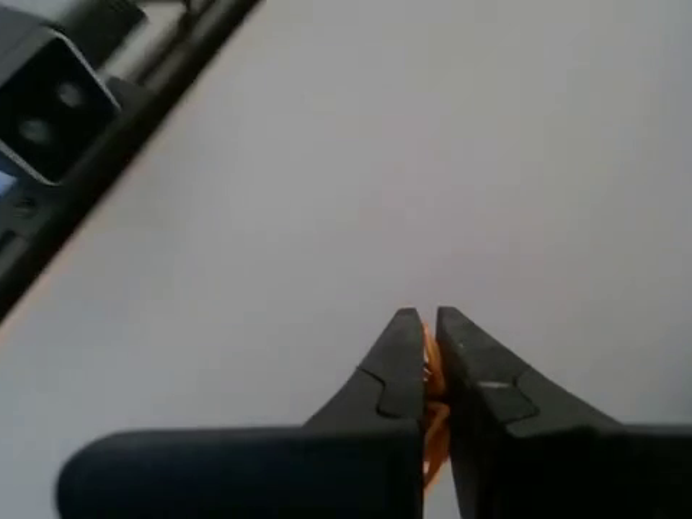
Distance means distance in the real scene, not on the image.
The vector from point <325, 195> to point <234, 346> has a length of 0.067 metres.
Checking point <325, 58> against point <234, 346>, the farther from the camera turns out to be point <325, 58>.
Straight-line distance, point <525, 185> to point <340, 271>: 0.083 metres.
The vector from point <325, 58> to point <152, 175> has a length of 0.092 metres.
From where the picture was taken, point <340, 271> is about 0.175 metres away.
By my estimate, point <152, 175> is 0.195 metres from the camera.
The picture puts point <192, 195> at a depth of 0.191 metres.
